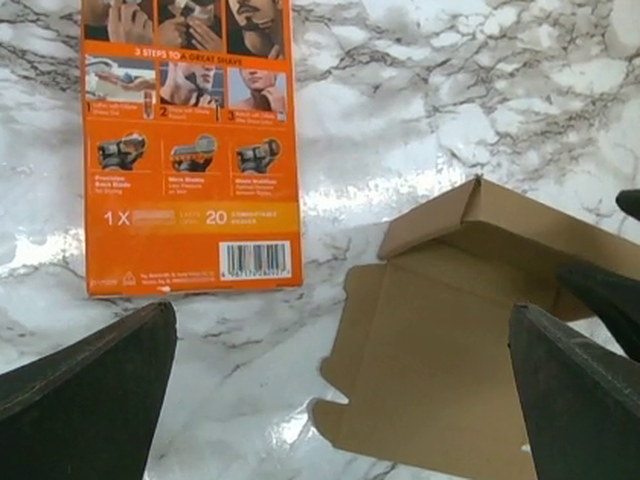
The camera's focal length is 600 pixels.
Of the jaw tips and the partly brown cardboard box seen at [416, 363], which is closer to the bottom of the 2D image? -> the partly brown cardboard box seen at [416, 363]
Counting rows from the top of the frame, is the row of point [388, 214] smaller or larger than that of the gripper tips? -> smaller
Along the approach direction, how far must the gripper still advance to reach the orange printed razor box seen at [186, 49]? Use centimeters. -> 17.1 cm
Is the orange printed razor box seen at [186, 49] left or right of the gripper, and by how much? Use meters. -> left by 0.079 m
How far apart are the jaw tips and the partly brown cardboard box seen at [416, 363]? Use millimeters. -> 206 mm
